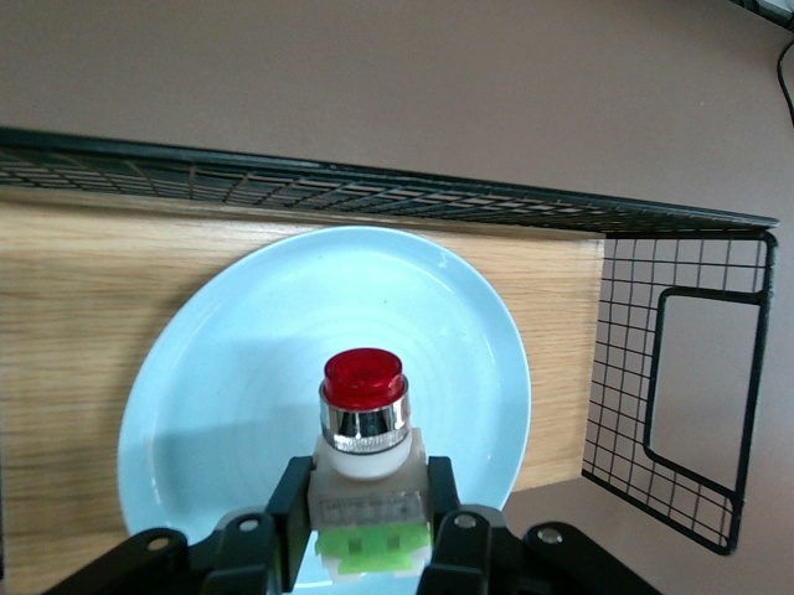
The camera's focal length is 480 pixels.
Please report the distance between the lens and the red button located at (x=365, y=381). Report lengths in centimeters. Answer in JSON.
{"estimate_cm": 13.3}
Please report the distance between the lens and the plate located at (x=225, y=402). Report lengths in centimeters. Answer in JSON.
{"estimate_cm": 20.4}
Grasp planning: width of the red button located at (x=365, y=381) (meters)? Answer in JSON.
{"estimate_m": 0.023}
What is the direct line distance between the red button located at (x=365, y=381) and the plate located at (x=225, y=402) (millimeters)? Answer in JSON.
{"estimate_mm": 98}
